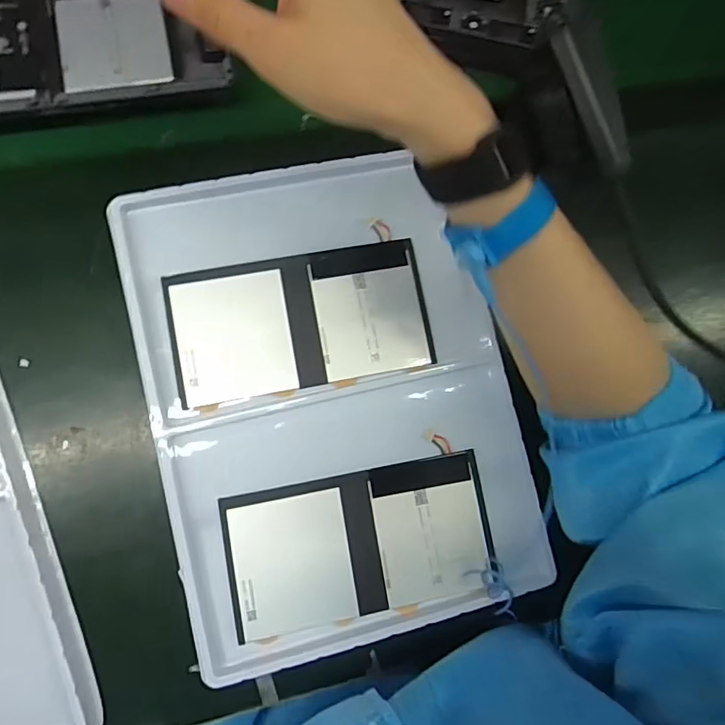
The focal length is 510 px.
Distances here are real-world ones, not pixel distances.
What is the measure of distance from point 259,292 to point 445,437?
16.3 centimetres

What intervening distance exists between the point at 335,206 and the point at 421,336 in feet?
0.365

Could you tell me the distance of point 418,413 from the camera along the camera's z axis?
1.167 feet

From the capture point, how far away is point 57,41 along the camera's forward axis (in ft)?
1.173

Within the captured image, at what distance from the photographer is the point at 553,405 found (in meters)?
0.316

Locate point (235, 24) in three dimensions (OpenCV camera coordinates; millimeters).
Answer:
(-54, -144, 219)

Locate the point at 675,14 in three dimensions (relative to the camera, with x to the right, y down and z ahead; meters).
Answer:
(0.307, -0.342, 0.504)

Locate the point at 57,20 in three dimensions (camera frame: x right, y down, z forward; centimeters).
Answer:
(-21.4, -24.0, 36.0)

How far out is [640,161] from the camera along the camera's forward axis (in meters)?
0.562

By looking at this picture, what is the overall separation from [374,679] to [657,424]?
0.814ft

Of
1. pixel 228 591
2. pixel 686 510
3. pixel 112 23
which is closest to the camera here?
pixel 686 510

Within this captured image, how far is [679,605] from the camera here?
0.244 m

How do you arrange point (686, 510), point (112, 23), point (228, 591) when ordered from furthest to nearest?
point (112, 23) > point (228, 591) > point (686, 510)

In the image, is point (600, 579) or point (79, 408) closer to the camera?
point (600, 579)

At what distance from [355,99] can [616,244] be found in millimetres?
462

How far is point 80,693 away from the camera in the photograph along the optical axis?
0.323m

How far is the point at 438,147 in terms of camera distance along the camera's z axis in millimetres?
239

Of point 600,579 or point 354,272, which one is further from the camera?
point 354,272

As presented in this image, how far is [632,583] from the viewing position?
0.263 meters

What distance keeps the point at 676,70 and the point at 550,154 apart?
379 mm

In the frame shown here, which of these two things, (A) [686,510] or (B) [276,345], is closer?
(A) [686,510]

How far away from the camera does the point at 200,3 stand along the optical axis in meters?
0.221

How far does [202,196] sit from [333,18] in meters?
0.172
